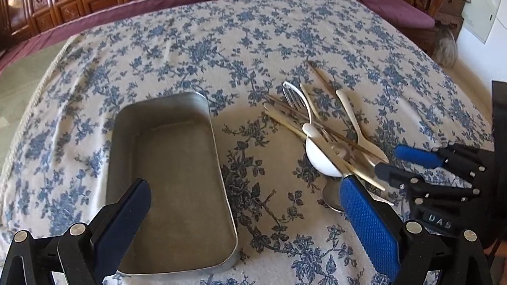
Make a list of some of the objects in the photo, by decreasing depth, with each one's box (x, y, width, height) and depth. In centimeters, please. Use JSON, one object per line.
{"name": "metal fork", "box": [282, 81, 31, 42], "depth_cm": 35.7}
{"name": "wooden chopstick", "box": [263, 103, 44, 37], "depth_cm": 32.7}
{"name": "metal tray", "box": [106, 92, 133, 185], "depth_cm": 29.9}
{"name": "white spoon", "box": [336, 89, 53, 77], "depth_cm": 29.0}
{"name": "metal spoon", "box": [322, 177, 22, 36], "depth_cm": 24.9}
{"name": "white spoon", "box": [305, 138, 42, 39], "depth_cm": 23.9}

